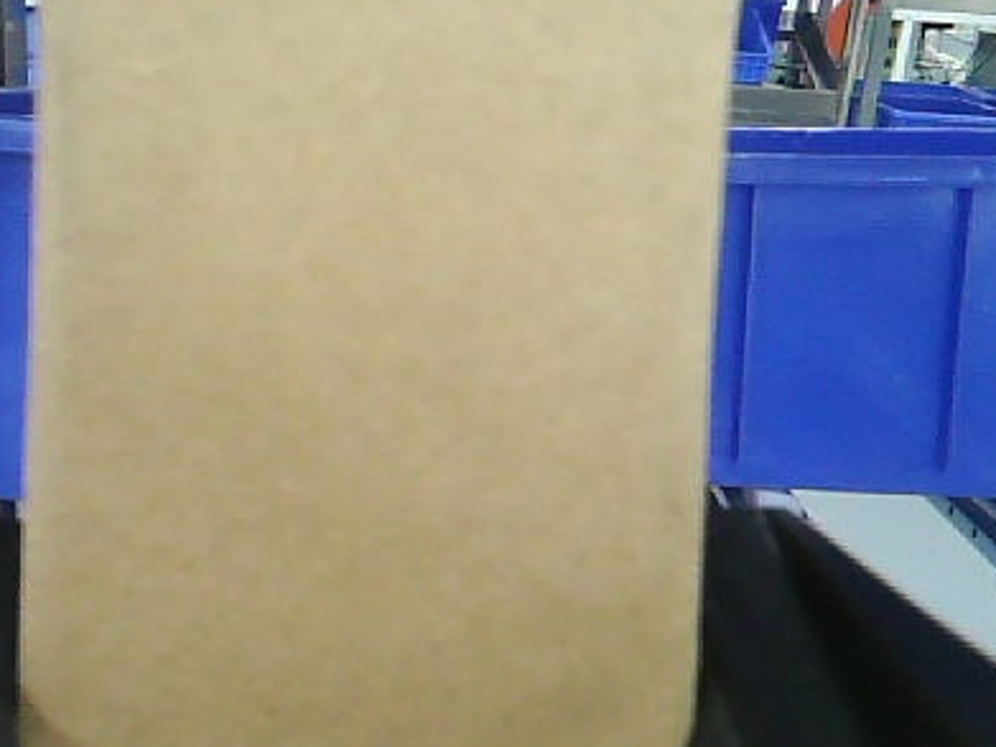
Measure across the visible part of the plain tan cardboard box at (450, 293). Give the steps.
Actual size ≈ 4.6 cm
Opposite edges: (35, 288), (713, 297)
Size in the image = √((713 - 35)² + (297 - 288)²) = 678 px
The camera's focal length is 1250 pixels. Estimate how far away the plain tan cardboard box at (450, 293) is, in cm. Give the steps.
Depth = focal length · actual size / size in the image = 1250 · 4.6 / 678 = 8.5 cm
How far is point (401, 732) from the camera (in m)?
0.086
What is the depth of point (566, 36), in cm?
8.2
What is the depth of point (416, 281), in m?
0.083
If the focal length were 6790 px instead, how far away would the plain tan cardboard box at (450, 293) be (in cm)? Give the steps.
Depth = focal length · actual size / size in the image = 6790 · 4.6 / 678 = 46.1 cm
